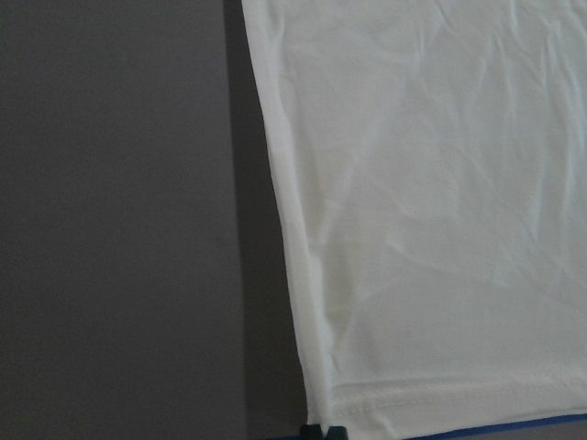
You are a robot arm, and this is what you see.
Point (282, 43) appears at a camera distance of 21 centimeters.
The real-world distance between point (218, 423) and point (264, 235) is approximately 8 centimeters.
The distance between the lens and point (218, 423) is 18 centimeters.
Point (134, 313) and point (99, 272) are 2 centimeters apart.
Looking through the camera, point (99, 272) is about 18 centimeters away.
Along the camera's viewing axis, point (223, 367) is 18 centimeters out.
